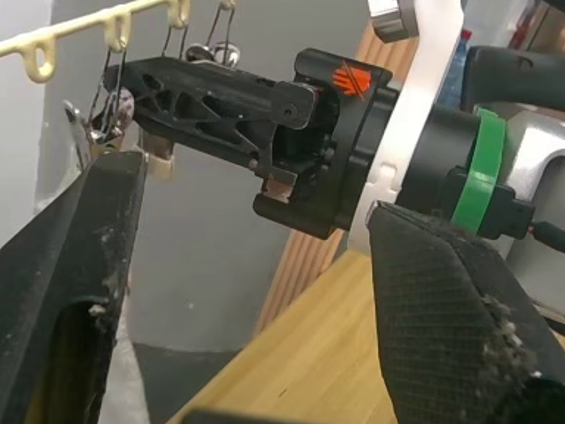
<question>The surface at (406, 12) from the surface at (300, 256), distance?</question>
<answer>45.0 centimetres</answer>
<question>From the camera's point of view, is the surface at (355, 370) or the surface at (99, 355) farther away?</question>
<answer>the surface at (355, 370)</answer>
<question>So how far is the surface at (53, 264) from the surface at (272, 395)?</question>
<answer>37.5 centimetres</answer>
